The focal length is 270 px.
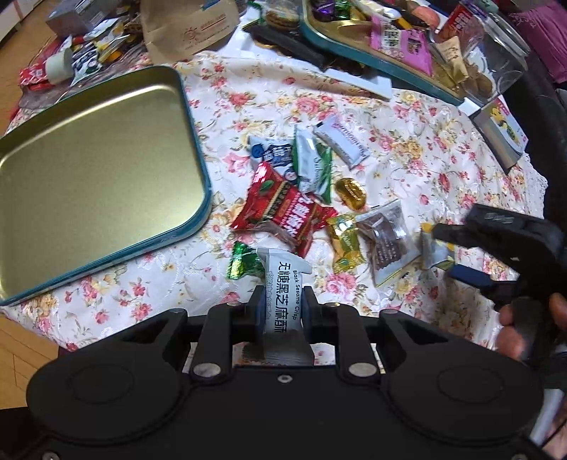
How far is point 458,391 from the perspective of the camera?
0.044m

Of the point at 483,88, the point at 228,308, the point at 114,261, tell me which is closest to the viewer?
the point at 228,308

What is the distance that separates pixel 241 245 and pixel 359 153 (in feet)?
0.518

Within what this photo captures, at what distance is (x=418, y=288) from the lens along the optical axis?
0.250m

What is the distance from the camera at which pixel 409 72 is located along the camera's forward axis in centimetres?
29.1

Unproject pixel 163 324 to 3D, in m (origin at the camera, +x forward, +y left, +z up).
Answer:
(0.083, 0.044, -0.034)

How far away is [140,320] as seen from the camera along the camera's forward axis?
195mm

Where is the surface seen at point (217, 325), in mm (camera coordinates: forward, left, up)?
(84, 23, -32)

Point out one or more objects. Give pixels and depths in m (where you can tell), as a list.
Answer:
- gold wrapped sweet (351,193): 0.252 m
- gold tin tray (89,170): 0.217 m
- brown clear packet (386,241)
- white sesame crisp packet (285,283): 0.134 m
- table (418,149): 0.302 m
- red packet (284,209): 0.211 m

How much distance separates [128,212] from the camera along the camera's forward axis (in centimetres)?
21.7

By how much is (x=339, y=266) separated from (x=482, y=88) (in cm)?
46.8

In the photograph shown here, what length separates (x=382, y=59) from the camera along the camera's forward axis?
10.94 inches

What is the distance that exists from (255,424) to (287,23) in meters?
0.393

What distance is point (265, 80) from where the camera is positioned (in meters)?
0.279

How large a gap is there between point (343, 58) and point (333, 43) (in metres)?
0.048

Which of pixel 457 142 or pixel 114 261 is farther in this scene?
pixel 457 142

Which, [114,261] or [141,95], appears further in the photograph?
[141,95]

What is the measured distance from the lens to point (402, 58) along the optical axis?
0.285 metres
